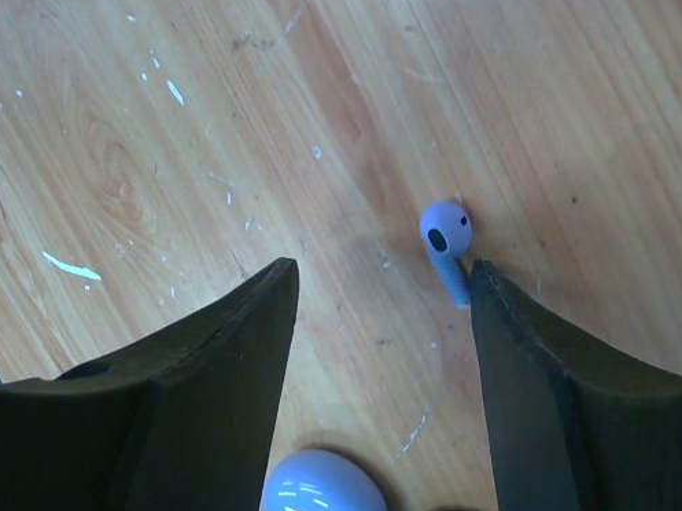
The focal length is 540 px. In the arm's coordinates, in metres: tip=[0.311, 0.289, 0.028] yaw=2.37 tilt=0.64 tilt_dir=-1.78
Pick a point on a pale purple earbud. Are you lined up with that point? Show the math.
Pale purple earbud: pixel (445, 224)
Spot straight below the gripper: (400, 256)
Offset right in the picture ≈ 0.017 m
Offset up in the picture ≈ 0.018 m
Picture right, in the arm's axes = (cos(yaw), sin(yaw)) = (cos(2.37), sin(2.37)) = (-0.717, 0.697)
Picture up, in the arm's axes = (-sin(yaw), cos(yaw)) = (-0.697, -0.717)
Move = offset right × picture right + offset up × picture up = 0.017 × (-0.717, 0.697) + 0.018 × (-0.697, -0.717) = (-0.025, -0.001) m
Target = tip + move = (0.311, 0.289) + (-0.025, -0.001) = (0.286, 0.288) m
Distance to move = √((-0.025)² + (-0.001)²) = 0.025 m
Lined up (within 0.02 m)? 0.025 ≥ 0.02, so no
